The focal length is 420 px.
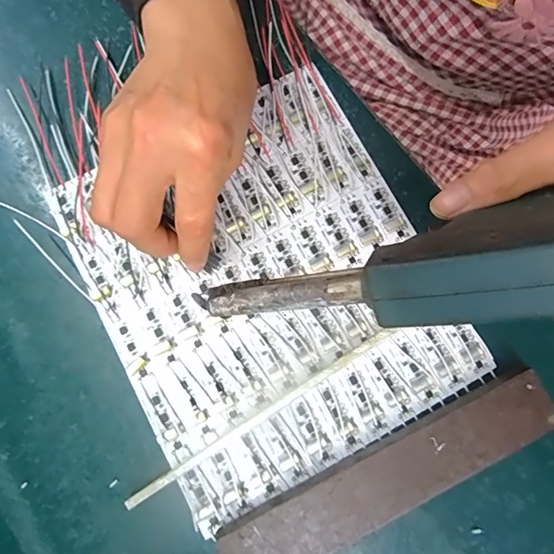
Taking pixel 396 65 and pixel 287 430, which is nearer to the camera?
pixel 287 430

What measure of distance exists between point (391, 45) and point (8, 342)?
343 millimetres

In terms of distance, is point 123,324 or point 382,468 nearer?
point 382,468

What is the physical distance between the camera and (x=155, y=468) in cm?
25.0

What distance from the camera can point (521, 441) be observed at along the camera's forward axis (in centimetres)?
23.0

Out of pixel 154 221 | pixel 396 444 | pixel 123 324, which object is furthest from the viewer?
pixel 123 324

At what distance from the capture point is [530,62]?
0.246 metres

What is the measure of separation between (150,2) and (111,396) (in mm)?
219

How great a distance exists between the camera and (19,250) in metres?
0.271

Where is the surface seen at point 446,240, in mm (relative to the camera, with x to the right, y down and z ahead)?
(65, -14, 157)

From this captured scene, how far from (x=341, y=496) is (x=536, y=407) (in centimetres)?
12.0

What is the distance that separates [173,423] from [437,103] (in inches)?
12.09

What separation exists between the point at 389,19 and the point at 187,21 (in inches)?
5.71

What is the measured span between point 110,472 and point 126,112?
0.197 meters

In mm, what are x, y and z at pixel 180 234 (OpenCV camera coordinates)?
(-49, -22, 221)

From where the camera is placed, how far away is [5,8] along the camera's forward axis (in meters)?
0.297

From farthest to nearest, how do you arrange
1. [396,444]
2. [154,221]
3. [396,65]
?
[396,65], [396,444], [154,221]

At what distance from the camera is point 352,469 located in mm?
232

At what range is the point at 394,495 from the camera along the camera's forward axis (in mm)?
228

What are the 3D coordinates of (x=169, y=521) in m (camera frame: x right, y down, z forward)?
(-0.060, 0.138, 0.247)

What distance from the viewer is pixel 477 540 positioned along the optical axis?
23.9cm

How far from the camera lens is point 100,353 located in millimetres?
261
